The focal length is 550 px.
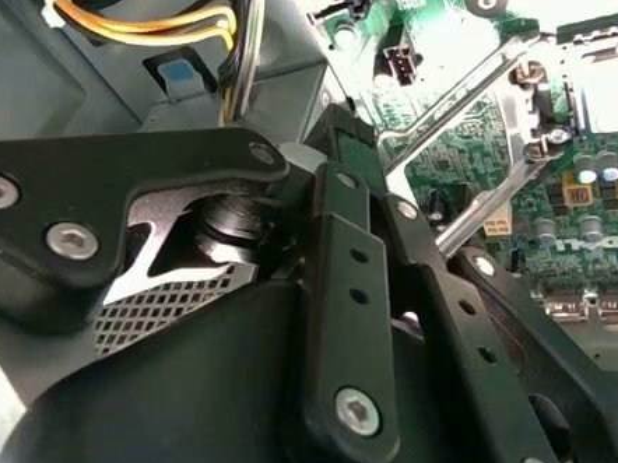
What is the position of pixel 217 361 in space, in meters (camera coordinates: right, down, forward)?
(-0.012, 0.017, 0.072)

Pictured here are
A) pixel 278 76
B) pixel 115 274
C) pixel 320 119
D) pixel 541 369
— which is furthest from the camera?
pixel 278 76

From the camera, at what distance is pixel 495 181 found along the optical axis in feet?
0.70

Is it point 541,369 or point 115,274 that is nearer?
point 115,274

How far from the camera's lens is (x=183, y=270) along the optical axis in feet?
0.36

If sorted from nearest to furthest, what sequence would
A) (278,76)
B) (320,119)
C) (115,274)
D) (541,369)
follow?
(115,274), (541,369), (320,119), (278,76)

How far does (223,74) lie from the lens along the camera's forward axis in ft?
0.57

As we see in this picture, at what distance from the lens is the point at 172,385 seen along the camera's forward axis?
0.07 meters

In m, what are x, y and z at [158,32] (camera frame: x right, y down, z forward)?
(-0.036, -0.048, 0.130)

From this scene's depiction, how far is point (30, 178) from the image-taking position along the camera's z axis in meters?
0.08

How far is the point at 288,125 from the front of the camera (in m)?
0.18

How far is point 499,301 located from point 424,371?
0.110 feet

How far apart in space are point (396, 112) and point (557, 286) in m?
0.12

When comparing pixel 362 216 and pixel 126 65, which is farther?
pixel 126 65

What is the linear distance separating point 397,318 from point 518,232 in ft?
0.46

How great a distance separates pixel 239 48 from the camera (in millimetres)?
166

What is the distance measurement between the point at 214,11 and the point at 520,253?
16.9 centimetres

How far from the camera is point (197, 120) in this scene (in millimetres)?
212

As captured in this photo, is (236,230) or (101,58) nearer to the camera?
(236,230)

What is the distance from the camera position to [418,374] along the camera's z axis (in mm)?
90

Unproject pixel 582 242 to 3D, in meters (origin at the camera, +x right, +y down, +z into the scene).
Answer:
(0.113, 0.005, 0.230)

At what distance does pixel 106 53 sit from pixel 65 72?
0.02 metres
